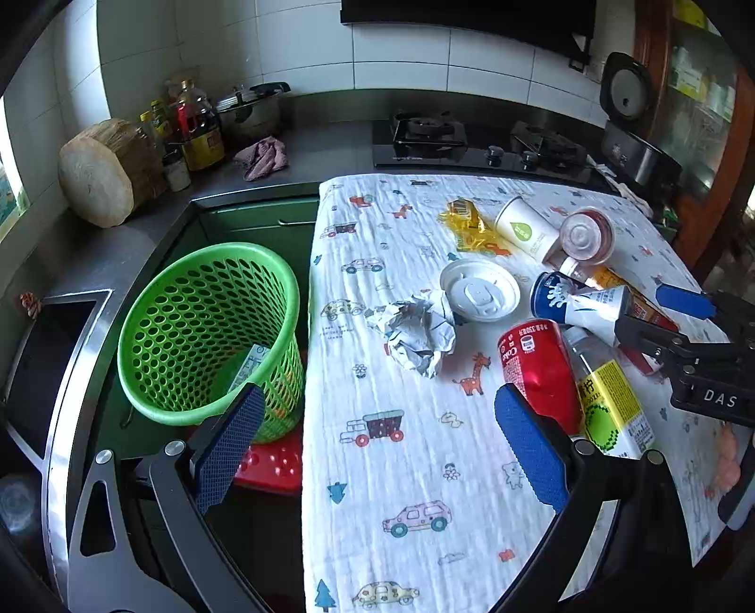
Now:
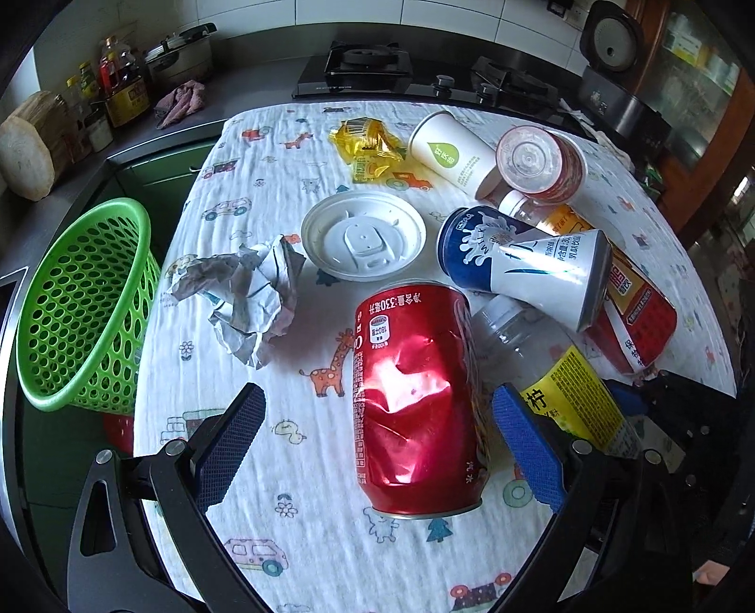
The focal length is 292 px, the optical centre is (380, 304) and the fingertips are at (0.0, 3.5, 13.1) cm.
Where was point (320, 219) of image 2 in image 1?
[446, 279]
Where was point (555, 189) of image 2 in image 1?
[597, 255]
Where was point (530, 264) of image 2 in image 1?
[588, 305]
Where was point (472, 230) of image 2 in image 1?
[554, 286]
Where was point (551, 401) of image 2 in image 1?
[596, 388]
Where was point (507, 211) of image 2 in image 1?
[566, 272]
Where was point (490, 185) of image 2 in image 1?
[551, 252]
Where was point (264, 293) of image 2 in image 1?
[443, 326]
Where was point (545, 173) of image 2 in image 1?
[591, 245]
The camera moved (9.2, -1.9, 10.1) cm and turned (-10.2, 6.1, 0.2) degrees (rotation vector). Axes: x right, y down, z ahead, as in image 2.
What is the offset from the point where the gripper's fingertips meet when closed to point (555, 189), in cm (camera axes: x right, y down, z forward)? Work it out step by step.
Match in image 1: (597, 255)
Lens distortion: too large to triangulate
Estimated depth ≈ 18.4 cm
Right of the camera ≈ 13.6 cm
Down from the camera ≈ -9.0 cm
Offset = (right, down, depth) - fingertips = (13.6, -9.0, 18.4) - (0.0, 3.5, 13.1) = (13.6, -12.5, 5.3) cm
Is that point where the fingertips would close? no
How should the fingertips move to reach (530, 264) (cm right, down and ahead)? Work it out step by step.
Match in image 1: (588, 305)
Lens distortion: too large to triangulate
Estimated depth ≈ 13.7 cm
Right of the camera ≈ 7.8 cm
Down from the camera ≈ -2.1 cm
Offset = (right, down, depth) - fingertips = (7.8, -2.1, 13.7) - (0.0, 3.5, 13.1) = (7.8, -5.6, 0.6) cm
Is that point where the fingertips would close? no
